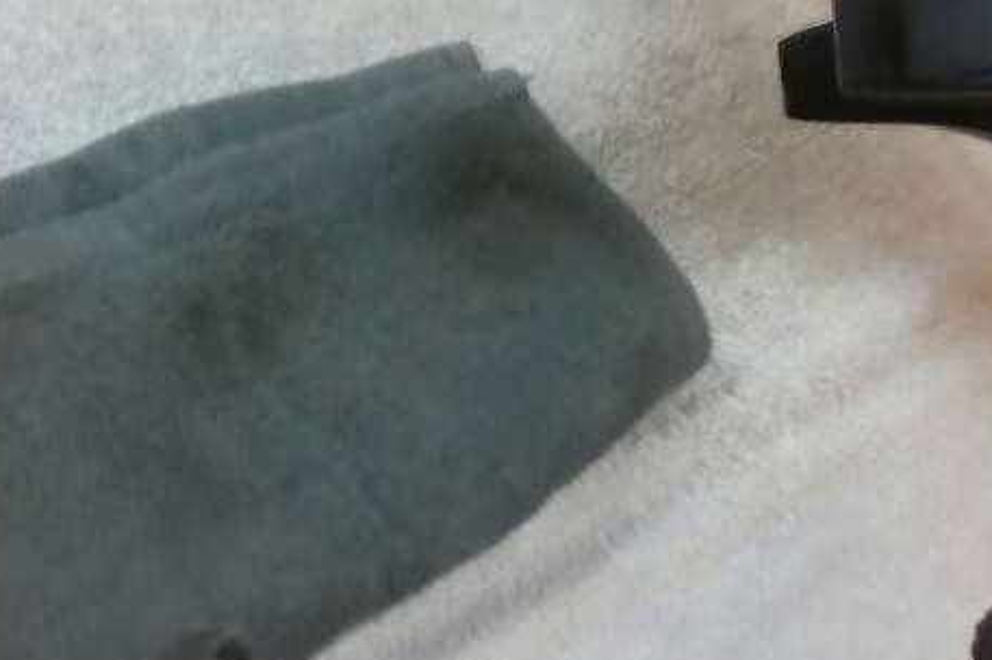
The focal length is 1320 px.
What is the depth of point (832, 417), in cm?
47.3
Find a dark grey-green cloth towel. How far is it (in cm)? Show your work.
Location: (242, 365)
Opposite edges: (52, 164), (305, 657)
Span in the image = √((305 - 52)² + (657 - 164)²) = 554 px
Real span ≈ 14.2 cm
Distance from the camera = focal length · real span / span in the image = 1320 · 14.2 / 554 = 33.8 cm
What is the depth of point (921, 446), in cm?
49.5
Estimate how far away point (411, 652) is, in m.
0.349
